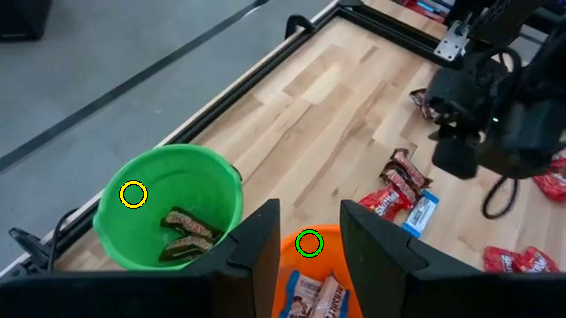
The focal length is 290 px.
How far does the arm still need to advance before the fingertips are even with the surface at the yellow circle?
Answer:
About 24.3 cm
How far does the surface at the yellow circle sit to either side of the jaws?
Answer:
Left: 21.3 cm
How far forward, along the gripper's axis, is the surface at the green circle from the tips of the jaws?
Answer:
About 19.7 cm
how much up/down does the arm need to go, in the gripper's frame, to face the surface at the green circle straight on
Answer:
Down: 15.7 cm
